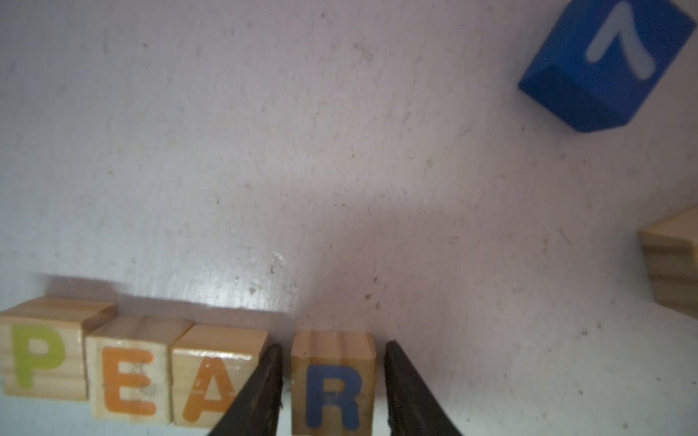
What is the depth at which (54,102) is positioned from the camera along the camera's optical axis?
8.6cm

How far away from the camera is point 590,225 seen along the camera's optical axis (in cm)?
9.1

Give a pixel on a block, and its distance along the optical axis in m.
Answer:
(215, 374), 0.084 m

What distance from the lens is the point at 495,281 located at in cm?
9.4

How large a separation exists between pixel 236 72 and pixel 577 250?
13.9 cm

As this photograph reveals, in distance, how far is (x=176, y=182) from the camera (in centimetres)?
9.0

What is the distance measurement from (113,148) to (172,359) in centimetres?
7.3

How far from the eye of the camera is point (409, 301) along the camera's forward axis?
0.312ft

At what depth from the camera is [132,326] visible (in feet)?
0.295

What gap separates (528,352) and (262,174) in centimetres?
12.3

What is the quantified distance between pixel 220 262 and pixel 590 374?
0.503ft

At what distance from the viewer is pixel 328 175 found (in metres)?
0.089

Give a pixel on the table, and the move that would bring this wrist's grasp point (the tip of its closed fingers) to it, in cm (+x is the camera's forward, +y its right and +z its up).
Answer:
[339, 150], offset (-0.7, 0.0, 7.3)

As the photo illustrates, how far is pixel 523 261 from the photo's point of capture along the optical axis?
93mm

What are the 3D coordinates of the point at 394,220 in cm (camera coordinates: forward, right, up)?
(9.1, 2.1, -0.1)

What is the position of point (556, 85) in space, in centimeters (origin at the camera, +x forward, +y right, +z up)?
(7.6, 6.8, 3.8)
